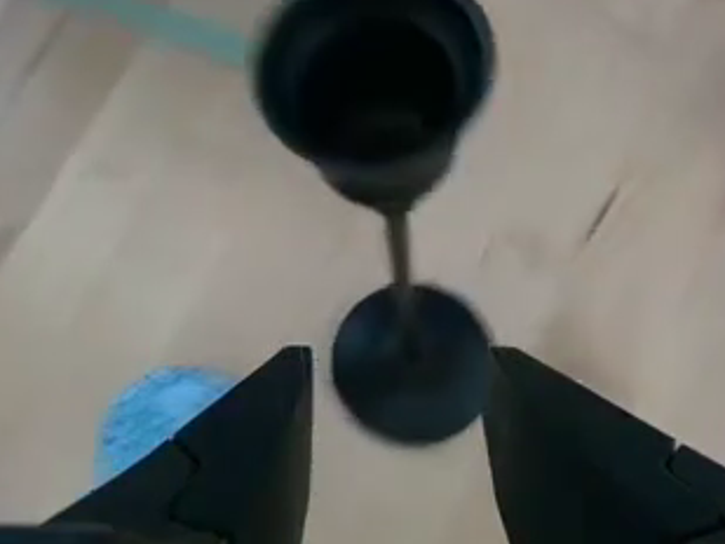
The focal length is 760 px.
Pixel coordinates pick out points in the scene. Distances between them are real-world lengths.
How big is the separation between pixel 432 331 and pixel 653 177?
120 millimetres

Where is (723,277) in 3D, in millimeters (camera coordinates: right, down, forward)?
(151, 2, 324)

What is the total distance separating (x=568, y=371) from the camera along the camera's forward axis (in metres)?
0.318

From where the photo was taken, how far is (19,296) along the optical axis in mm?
346

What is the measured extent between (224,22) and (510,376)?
326 mm

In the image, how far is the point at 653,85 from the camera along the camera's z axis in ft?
1.149

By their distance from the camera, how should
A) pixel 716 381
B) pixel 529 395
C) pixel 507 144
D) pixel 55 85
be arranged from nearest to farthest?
pixel 529 395 < pixel 716 381 < pixel 507 144 < pixel 55 85

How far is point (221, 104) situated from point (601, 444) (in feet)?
1.048

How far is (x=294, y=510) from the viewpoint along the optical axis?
8.7cm

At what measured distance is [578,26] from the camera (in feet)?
1.185

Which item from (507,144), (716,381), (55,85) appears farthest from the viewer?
(55,85)

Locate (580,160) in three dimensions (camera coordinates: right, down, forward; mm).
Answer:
(97, -50, 343)

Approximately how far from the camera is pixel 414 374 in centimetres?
32.1

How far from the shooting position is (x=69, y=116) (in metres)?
0.371

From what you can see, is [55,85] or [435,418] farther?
[55,85]

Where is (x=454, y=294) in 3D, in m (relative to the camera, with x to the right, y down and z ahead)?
(0.039, 0.009, 0.330)

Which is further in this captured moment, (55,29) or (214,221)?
(55,29)

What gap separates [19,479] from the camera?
322 millimetres

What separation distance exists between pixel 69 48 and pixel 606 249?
0.283 m

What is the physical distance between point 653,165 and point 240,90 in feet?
0.638

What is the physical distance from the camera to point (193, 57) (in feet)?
1.228

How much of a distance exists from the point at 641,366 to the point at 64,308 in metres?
0.253

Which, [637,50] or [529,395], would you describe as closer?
[529,395]
